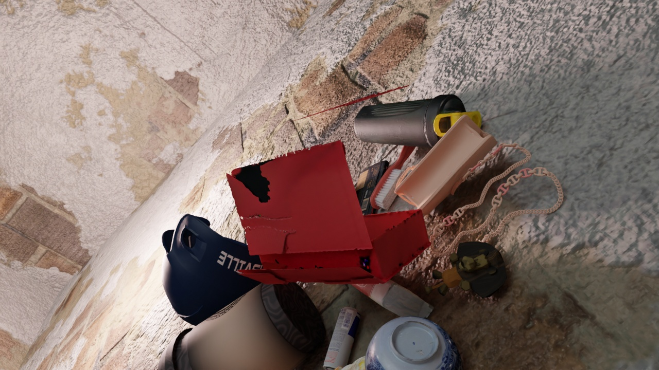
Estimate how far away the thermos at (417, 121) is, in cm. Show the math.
Edge pixels: (355, 133), (480, 114)
True span parallel to the image plane ≈ 22.4 cm
Span in pixels = √((480 - 355)² + (133 - 114)²) = 126 px
Focal length ≈ 470 px
Distance = focal length × true span / span in pixels = 470 × 22.4 / 126 = 83.6 cm
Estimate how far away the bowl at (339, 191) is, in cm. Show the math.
Edge pixels: (334, 172), (346, 216)
True span parallel to the image plane ≈ 9.1 cm
Span in pixels = √((346 - 334)² + (216 - 172)²) = 46 px
Distance = focal length × true span / span in pixels = 470 × 9.1 / 46 = 93.0 cm
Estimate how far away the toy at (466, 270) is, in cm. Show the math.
Edge pixels: (432, 271), (506, 271)
True span parallel to the image plane ≈ 9.1 cm
Span in pixels = 506 - 432 = 74 px
Distance = focal length × true span / span in pixels = 470 × 9.1 / 74 = 57.8 cm
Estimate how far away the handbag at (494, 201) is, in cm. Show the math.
Edge pixels: (430, 253), (559, 181)
True span parallel to the image plane ≈ 21.3 cm
Span in pixels = √((559 - 430)² + (253 - 181)²) = 148 px
Distance = focal length × true span / span in pixels = 470 × 21.3 / 148 = 67.6 cm
